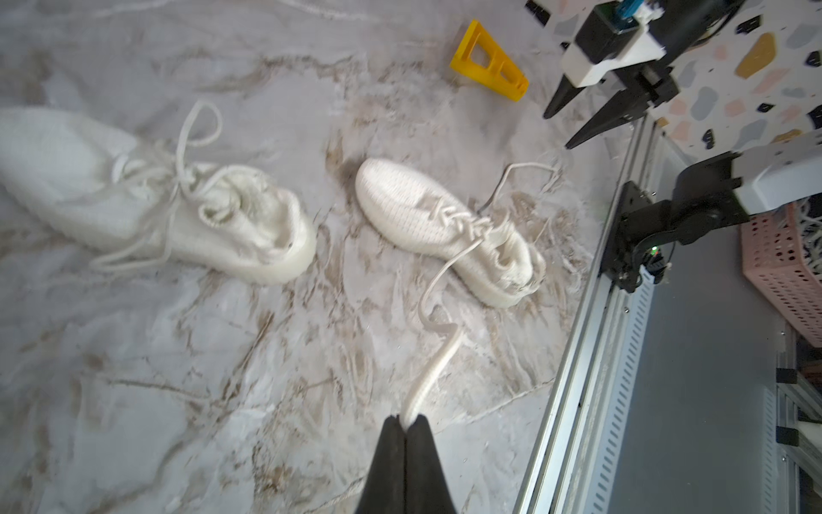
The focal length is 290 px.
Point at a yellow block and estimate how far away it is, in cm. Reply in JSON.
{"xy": [501, 77], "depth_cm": 44.3}
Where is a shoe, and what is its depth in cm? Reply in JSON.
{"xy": [412, 209], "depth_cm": 30.5}
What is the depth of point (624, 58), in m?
0.246
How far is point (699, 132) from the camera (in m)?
0.611
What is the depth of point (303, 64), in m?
0.338
